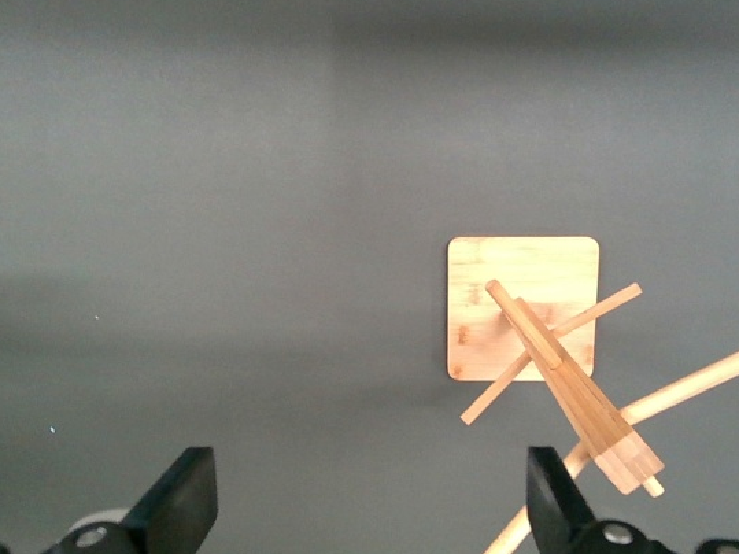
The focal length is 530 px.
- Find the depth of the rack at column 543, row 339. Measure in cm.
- 35.6 cm.
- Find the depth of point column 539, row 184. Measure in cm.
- 56.1 cm.
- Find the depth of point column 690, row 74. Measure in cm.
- 52.9 cm.
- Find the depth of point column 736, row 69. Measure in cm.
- 52.3 cm.
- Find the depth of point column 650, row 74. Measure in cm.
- 53.3 cm.
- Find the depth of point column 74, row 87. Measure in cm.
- 59.6 cm.
